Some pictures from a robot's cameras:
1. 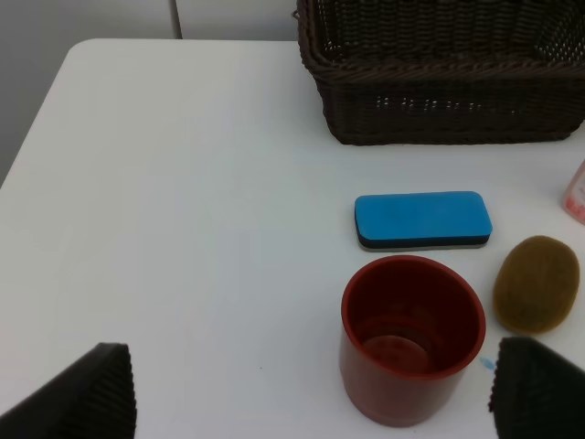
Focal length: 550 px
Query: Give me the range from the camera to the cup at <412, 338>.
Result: 411 millimetres
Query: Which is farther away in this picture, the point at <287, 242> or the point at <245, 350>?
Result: The point at <287, 242>
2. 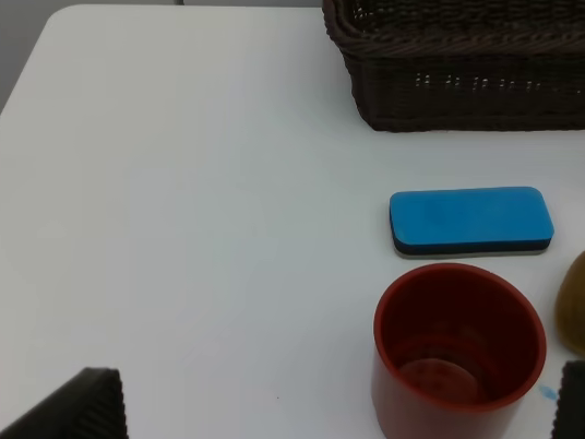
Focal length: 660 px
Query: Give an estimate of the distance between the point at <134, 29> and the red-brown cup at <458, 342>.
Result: 454 millimetres
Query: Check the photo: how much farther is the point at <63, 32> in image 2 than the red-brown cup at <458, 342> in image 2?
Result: 265 millimetres
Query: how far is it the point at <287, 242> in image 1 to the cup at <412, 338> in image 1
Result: 135 millimetres
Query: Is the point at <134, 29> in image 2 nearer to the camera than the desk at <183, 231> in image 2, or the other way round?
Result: The desk at <183, 231> in image 2
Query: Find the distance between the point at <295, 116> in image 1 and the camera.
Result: 600 millimetres
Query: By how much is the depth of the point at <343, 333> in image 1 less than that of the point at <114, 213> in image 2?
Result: 160 millimetres
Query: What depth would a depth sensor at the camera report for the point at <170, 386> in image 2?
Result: 414 millimetres
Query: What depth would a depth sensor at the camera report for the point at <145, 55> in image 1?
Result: 672 millimetres
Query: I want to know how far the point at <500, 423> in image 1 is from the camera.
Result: 119 millimetres
